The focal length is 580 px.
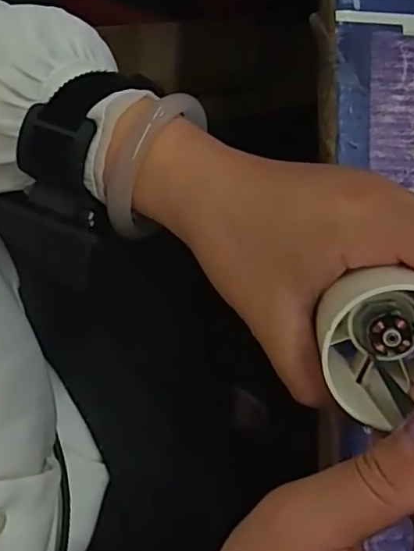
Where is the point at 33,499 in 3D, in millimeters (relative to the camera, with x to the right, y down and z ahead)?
(-66, 83, 238)

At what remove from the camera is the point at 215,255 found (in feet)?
0.731

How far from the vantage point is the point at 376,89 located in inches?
11.77

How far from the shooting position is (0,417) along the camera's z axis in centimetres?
22.8

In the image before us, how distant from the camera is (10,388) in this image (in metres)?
0.233

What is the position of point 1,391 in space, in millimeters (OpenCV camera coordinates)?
(-77, 42, 229)

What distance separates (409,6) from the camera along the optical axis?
30.3cm

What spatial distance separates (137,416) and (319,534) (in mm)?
154

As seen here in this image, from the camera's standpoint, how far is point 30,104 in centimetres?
25.6

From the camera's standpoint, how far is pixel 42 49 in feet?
0.848

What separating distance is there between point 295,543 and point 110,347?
160 millimetres

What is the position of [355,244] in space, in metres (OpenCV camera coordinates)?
(0.051, -0.011, 0.199)

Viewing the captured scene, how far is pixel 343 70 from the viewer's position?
301 mm

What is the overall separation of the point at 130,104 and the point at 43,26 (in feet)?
0.222

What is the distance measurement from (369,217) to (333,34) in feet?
0.504

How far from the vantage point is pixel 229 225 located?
0.216m
